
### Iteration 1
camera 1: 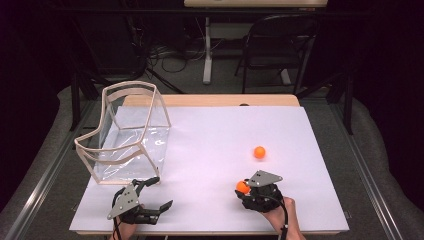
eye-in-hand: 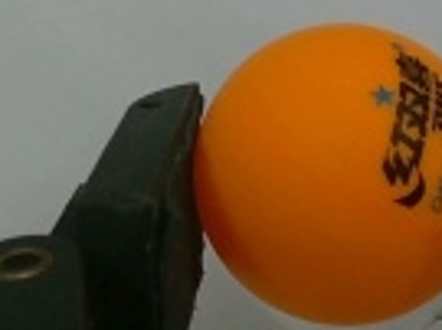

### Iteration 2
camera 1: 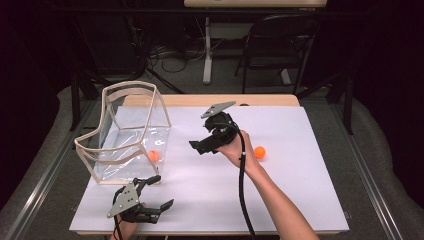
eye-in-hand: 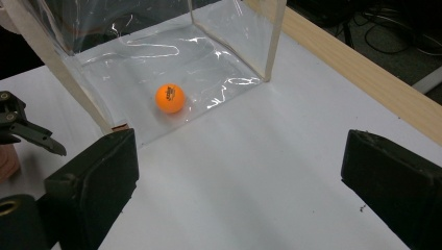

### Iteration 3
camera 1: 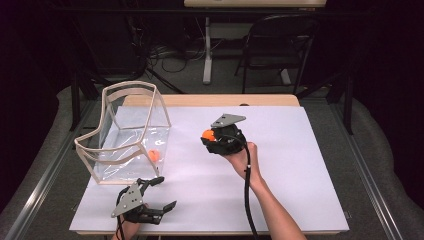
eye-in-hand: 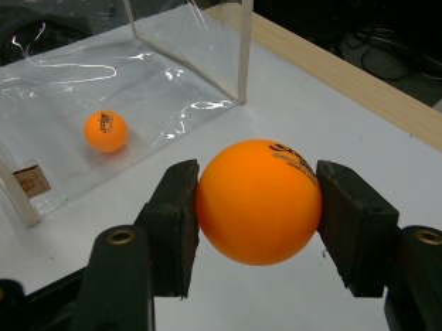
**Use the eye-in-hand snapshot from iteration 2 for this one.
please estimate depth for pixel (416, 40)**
approx. 135.4 centimeters

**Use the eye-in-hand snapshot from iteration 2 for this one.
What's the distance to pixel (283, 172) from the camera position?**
approx. 27.8 centimeters

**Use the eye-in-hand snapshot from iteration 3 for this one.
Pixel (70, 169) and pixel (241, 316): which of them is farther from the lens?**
pixel (70, 169)

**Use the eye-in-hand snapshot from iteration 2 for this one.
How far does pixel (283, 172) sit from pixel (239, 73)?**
approx. 17.5 centimeters

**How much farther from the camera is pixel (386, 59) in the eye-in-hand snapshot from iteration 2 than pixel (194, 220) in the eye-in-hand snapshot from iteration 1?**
121.7 centimeters

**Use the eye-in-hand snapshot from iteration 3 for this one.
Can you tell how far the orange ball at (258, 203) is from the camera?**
approx. 7.6 centimeters

